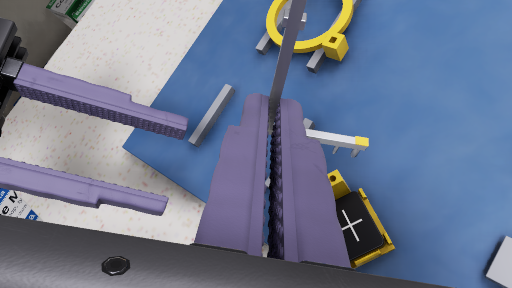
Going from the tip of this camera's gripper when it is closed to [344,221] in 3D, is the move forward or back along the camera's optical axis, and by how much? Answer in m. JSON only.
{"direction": "forward", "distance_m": 0.082}

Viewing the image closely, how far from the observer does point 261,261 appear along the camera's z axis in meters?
0.078

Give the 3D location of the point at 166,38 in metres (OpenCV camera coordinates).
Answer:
(-0.103, -0.121, 0.474)

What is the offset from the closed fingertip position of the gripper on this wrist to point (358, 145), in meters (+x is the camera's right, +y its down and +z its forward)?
(0.047, 0.013, 0.013)

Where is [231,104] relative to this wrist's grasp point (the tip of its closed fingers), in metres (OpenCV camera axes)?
(-0.030, -0.024, 0.176)

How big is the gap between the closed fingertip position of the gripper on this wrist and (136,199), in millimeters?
124

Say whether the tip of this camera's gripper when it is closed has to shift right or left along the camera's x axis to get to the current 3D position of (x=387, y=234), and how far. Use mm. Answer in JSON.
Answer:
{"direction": "right", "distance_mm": 84}

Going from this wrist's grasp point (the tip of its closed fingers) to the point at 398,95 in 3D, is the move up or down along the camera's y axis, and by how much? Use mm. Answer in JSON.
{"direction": "up", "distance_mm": 25}

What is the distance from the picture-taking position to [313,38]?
0.377m

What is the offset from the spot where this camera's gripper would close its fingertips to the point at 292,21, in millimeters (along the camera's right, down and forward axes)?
(7, -34, -52)

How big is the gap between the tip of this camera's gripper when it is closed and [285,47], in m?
0.048

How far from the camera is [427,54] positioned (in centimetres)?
32.7

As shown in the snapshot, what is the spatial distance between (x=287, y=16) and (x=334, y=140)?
0.278 feet

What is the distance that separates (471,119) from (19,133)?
495 millimetres

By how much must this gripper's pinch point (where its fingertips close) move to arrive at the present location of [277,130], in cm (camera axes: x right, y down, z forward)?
(0.2, 0.7, -3.4)

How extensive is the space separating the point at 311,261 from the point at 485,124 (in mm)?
248

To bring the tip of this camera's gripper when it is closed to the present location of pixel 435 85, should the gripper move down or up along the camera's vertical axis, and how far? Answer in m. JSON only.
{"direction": "up", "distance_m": 0.032}

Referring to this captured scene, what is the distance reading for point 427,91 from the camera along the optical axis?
1.034 ft

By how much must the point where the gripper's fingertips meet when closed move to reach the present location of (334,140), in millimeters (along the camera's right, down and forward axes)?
(35, 11, 12)

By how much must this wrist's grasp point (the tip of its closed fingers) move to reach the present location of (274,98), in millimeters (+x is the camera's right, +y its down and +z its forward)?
(2, -9, -12)
